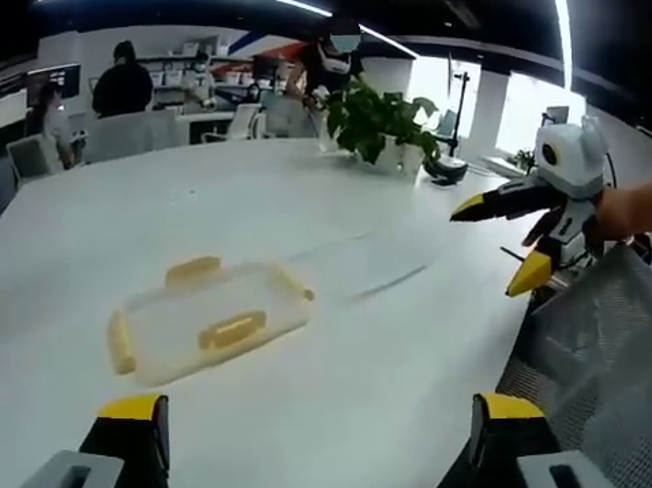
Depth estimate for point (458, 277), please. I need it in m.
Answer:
0.373 m
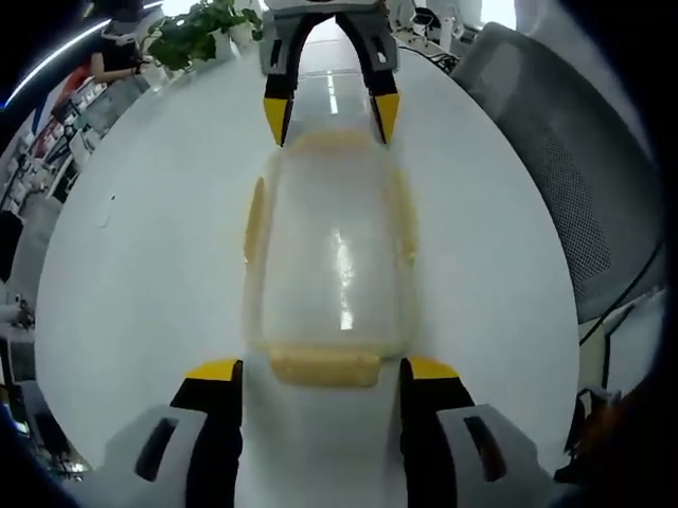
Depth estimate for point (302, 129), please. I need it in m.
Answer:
0.216 m
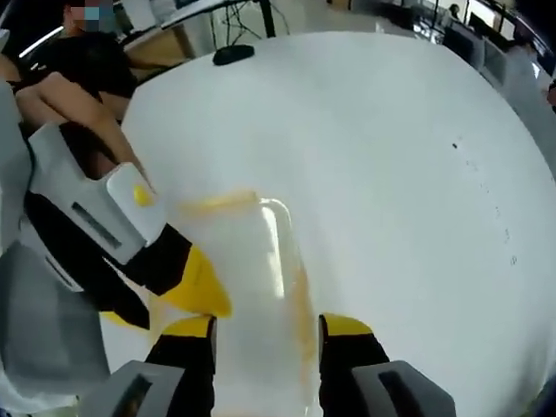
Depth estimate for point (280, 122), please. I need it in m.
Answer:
0.282 m
